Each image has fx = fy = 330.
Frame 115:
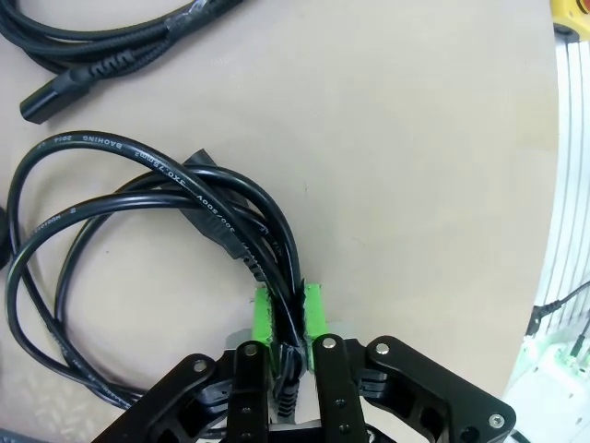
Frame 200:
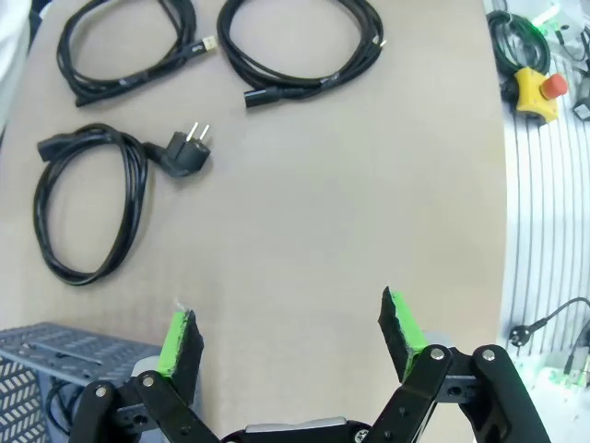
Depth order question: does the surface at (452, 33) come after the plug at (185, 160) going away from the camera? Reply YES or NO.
YES

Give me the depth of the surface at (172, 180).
30.1 centimeters

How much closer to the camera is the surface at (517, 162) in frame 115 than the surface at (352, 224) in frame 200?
14.8 centimeters

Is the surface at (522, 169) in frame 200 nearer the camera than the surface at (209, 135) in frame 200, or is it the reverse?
the surface at (209, 135) in frame 200

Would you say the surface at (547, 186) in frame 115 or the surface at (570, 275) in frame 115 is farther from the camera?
the surface at (570, 275) in frame 115

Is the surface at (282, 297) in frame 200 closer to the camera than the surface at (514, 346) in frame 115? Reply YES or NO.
NO

